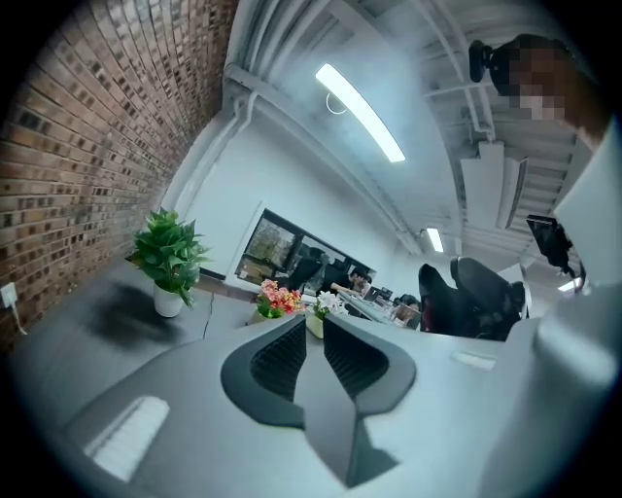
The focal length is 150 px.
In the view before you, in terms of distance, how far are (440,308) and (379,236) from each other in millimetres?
4205

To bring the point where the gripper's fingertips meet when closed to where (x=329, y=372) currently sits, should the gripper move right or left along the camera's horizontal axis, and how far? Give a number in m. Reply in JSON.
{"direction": "right", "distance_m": 0.057}

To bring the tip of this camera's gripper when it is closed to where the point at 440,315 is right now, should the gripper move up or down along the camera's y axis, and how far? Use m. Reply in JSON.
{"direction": "down", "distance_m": 0.035}

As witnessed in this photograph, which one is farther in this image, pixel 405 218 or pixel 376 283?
pixel 376 283

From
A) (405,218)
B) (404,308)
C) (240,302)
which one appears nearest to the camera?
(240,302)

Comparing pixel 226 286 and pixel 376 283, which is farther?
pixel 376 283

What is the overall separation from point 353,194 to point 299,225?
146.6 centimetres

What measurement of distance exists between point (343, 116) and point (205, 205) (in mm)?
2272

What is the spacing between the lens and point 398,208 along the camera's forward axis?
122.04 inches

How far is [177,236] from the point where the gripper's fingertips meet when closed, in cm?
37.0

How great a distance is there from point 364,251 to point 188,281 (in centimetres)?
380.6

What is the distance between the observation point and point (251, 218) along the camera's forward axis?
217.0cm

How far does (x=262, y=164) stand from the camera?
2075 mm

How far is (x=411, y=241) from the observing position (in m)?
3.537

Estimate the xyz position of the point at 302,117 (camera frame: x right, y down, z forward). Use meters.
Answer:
(-0.122, -1.682, 1.556)

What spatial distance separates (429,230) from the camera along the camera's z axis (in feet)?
7.778

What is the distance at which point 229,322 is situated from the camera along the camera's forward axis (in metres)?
0.454

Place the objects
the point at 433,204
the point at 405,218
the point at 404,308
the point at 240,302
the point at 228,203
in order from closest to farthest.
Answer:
1. the point at 240,302
2. the point at 404,308
3. the point at 228,203
4. the point at 433,204
5. the point at 405,218

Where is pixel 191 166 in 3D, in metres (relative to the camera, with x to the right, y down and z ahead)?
(-1.680, -1.103, 1.563)

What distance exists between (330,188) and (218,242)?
225.1 centimetres

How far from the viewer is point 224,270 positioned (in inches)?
82.31

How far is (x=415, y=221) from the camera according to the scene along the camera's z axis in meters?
3.188

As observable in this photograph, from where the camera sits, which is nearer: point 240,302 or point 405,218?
point 240,302

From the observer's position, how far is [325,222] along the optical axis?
114.73 inches

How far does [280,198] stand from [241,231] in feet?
2.689

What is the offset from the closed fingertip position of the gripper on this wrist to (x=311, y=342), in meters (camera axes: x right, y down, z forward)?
(-0.011, 0.374, 0.464)

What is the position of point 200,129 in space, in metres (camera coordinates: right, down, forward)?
(-1.528, -1.590, 1.400)
